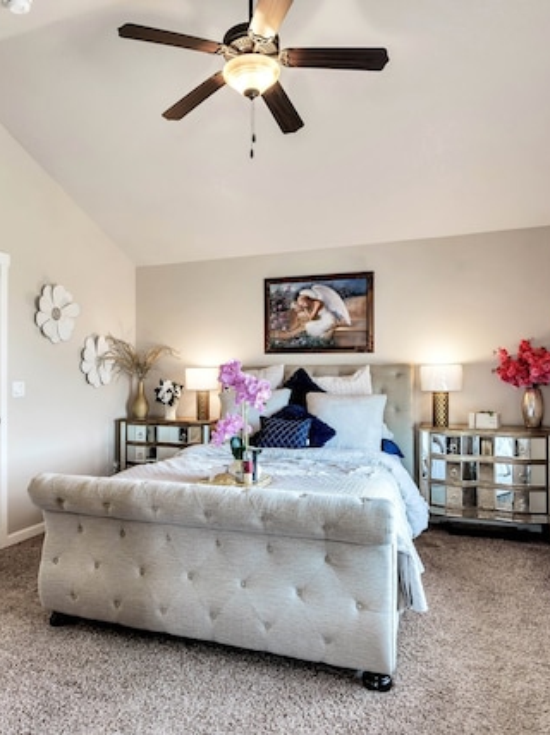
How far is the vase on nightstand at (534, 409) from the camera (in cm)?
402.7
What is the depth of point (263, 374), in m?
4.654
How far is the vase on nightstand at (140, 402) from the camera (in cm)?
503.5
